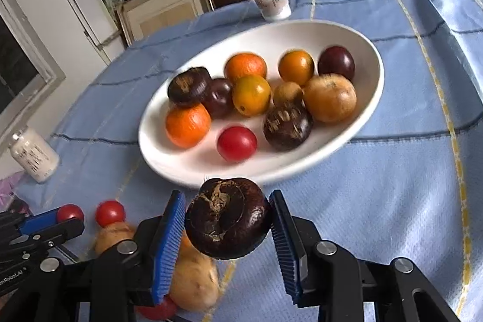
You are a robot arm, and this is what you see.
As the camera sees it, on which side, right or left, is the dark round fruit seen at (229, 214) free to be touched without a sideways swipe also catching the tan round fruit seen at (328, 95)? left
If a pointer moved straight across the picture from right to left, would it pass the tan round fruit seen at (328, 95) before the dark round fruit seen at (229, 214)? yes
